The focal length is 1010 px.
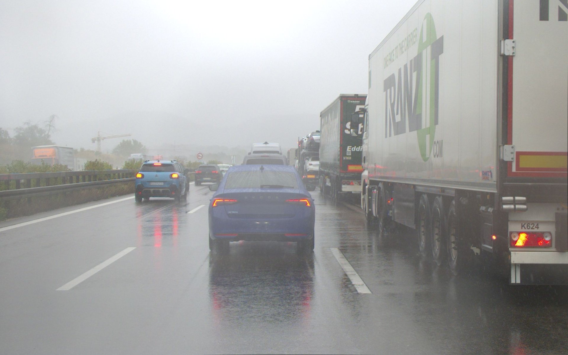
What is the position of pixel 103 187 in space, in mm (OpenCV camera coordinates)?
(-7152, 528, 40506)

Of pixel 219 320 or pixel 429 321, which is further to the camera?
pixel 219 320

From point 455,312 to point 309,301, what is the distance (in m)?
5.84

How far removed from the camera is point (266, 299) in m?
15.7

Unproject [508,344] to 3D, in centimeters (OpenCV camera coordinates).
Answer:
(220, 165, 988)

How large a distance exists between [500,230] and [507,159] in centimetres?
70

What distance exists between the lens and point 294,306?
51.6ft

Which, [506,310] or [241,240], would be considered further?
[241,240]

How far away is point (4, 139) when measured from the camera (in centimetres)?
2132

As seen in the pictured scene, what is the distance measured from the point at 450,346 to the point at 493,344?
16.4 inches

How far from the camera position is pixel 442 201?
10.1m

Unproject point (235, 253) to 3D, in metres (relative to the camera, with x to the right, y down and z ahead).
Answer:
(-0.73, 1.23, 15.90)

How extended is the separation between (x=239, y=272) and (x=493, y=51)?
6.88m

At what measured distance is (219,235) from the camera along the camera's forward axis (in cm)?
1576

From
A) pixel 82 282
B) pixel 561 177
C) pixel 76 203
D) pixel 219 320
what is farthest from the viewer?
pixel 76 203

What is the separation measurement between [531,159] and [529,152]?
16 centimetres

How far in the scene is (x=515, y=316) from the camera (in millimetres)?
9937

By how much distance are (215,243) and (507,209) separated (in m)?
6.59

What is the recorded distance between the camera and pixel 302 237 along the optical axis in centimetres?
1582

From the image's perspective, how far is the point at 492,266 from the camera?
395 inches

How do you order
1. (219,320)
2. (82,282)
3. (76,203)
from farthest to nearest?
(76,203) → (219,320) → (82,282)

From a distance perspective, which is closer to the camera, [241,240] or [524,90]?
[524,90]

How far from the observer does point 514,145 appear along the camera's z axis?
1003 cm
